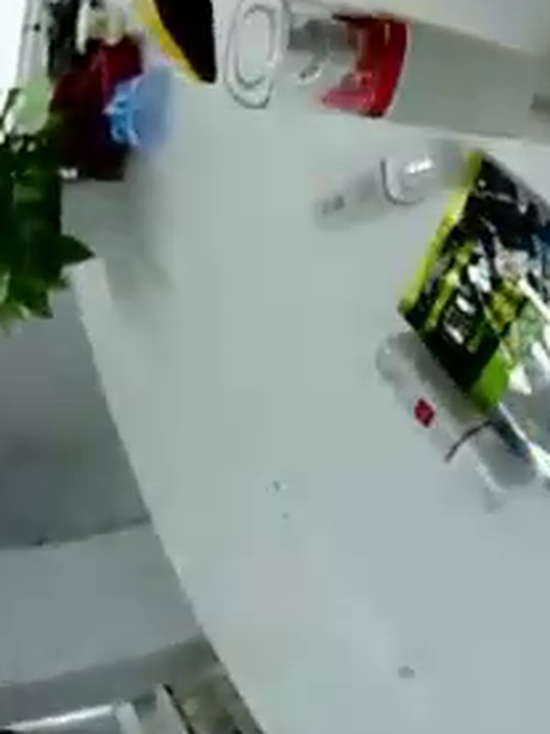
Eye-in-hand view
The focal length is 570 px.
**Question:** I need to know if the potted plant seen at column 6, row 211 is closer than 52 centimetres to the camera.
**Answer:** No

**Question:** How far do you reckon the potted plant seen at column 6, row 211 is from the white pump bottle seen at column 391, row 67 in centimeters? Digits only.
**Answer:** 83

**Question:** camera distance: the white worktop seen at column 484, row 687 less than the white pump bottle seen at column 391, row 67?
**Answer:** No

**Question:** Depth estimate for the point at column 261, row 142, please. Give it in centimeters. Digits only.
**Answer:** 49

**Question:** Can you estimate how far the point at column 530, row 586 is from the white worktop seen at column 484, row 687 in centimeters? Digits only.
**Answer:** 11

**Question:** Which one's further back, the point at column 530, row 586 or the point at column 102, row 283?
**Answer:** point at column 102, row 283

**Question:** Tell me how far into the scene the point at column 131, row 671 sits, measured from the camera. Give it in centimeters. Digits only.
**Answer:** 233

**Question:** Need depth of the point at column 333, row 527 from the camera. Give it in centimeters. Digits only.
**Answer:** 49

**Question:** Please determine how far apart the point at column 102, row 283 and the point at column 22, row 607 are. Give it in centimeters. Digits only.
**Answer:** 190

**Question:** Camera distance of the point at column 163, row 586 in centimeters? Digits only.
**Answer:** 263

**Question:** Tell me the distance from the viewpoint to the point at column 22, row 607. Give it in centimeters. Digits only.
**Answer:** 230

